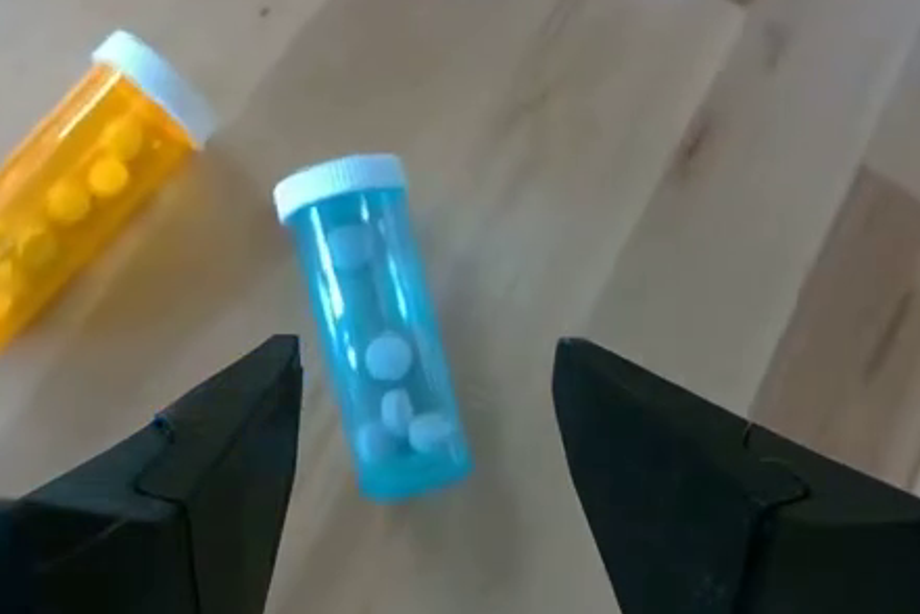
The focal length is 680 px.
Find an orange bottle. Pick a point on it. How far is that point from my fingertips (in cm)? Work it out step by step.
Where the fingertips would meet: at (442, 370), depth ~ 11.0 cm
Orange bottle: at (51, 184), depth ~ 12.7 cm
Forward = object depth - fingertip depth = 12.7 - 11.0 = 1.7 cm
Right of the fingertips ~ -7.2 cm
Down from the fingertips ~ -3.2 cm
Straight-line distance = sqrt(forward**2 + right**2 + down**2) = sqrt(1.7**2 + (-7.2)**2 + (-3.2)**2) = 8.1 cm
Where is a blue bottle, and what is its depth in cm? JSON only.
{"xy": [380, 324], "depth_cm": 12.9}
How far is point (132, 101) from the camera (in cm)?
12.8
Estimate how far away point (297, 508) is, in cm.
13.4
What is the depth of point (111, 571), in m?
0.04
